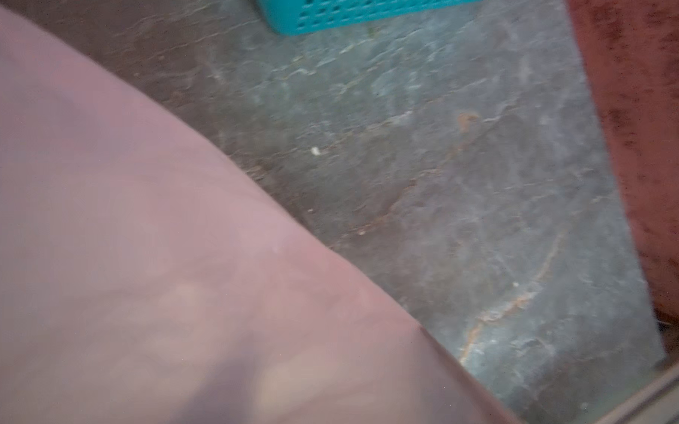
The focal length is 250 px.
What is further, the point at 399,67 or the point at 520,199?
the point at 520,199

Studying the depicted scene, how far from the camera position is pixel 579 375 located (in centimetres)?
23.4

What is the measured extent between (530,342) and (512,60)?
0.23m

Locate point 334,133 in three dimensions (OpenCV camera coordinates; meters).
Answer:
(-0.004, -0.055, 0.185)

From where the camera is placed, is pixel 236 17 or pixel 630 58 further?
pixel 630 58

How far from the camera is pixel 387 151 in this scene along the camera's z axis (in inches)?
7.65

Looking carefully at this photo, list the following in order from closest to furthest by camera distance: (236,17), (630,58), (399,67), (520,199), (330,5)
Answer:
(330,5) → (236,17) → (399,67) → (520,199) → (630,58)

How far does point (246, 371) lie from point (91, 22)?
21.3 cm

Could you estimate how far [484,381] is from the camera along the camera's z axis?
21.1 cm

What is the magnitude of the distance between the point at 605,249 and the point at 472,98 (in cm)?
18.6

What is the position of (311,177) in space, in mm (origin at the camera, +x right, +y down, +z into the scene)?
(-20, -23, 181)

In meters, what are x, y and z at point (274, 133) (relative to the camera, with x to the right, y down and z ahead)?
(-0.046, -0.052, 0.175)

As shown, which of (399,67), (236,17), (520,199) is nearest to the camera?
(236,17)

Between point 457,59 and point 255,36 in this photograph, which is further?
point 457,59

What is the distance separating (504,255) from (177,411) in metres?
0.25

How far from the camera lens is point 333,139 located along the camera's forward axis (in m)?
0.18

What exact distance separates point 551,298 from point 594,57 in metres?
0.26

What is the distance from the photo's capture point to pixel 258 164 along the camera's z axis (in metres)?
0.17

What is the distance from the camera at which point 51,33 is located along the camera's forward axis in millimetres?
144

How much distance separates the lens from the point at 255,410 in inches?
6.27

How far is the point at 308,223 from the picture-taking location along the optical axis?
0.18 metres

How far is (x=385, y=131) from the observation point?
19.4 centimetres

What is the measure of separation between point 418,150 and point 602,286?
215 millimetres
